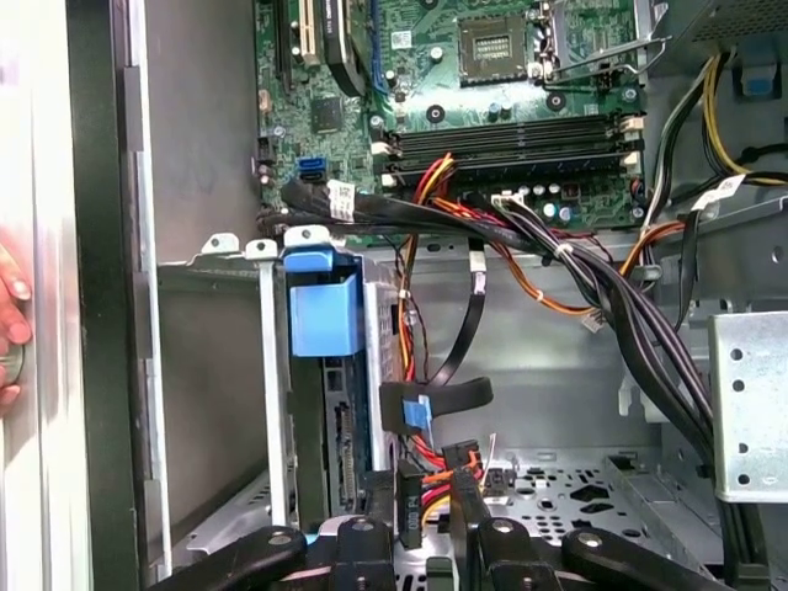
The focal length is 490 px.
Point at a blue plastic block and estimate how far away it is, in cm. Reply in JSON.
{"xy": [326, 329], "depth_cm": 17.9}
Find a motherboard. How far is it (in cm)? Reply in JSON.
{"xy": [376, 86], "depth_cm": 30.2}
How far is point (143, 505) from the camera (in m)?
0.176
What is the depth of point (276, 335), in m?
0.185
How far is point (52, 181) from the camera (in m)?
0.374
